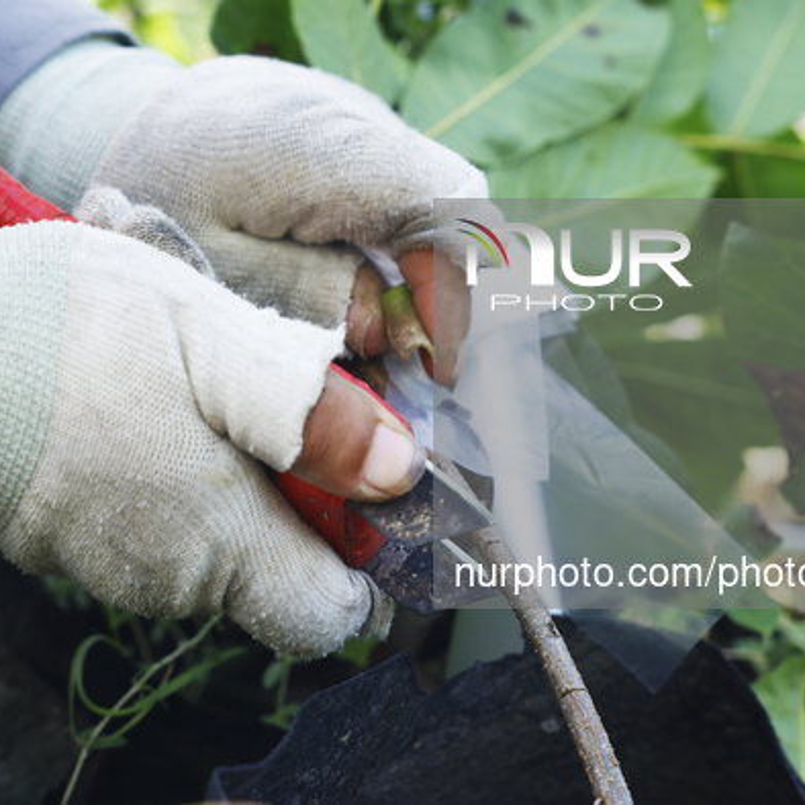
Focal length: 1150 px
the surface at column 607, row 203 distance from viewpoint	0.422 metres
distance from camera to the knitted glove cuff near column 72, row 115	0.379 metres
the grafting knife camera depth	0.304 metres
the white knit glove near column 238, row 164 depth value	0.343 metres
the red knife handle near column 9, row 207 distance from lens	0.306 metres
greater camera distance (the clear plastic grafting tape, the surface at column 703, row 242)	the surface at column 703, row 242
